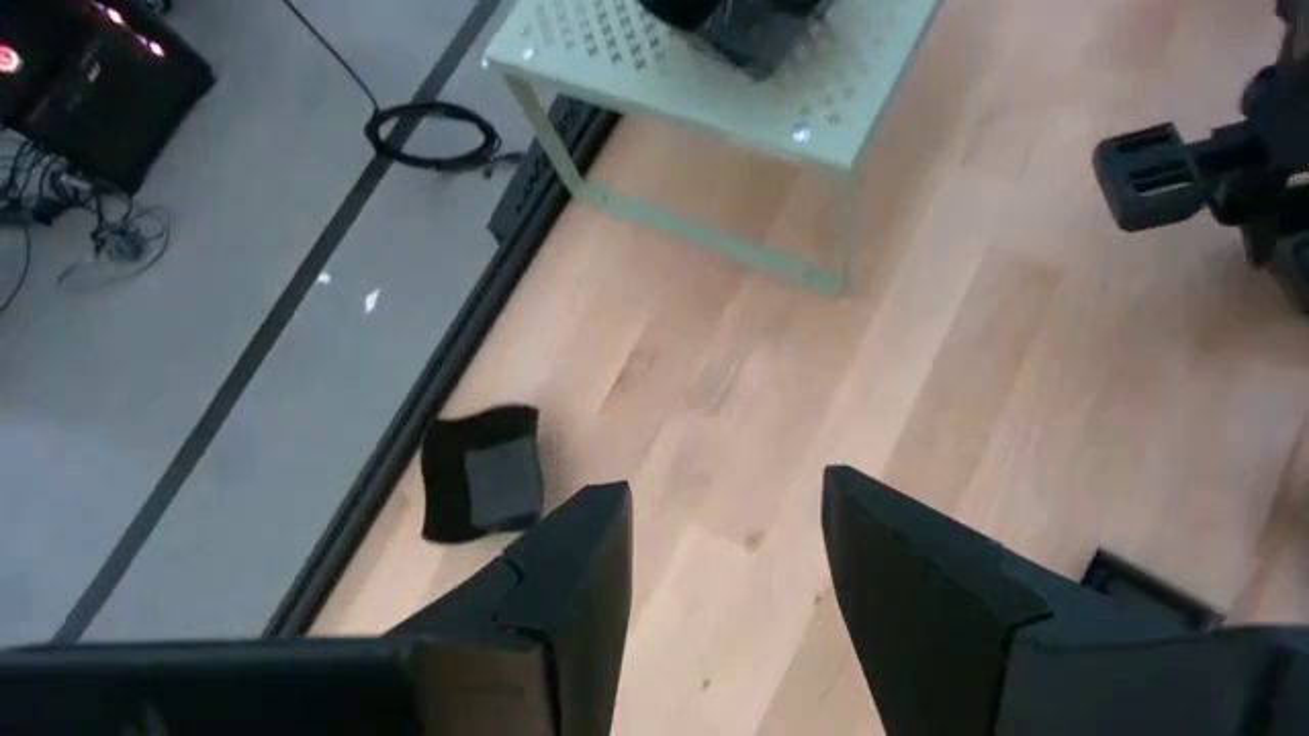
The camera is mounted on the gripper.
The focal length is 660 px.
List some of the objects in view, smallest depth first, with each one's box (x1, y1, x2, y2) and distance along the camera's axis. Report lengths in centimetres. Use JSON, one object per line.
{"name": "black plastic device", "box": [1092, 0, 1309, 313], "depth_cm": 29.7}
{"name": "light green metal stool", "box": [485, 0, 939, 294], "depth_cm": 32.2}
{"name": "coiled black cable", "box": [282, 0, 524, 176], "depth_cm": 164.5}
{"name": "black plastic device", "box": [0, 0, 215, 194], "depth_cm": 183.2}

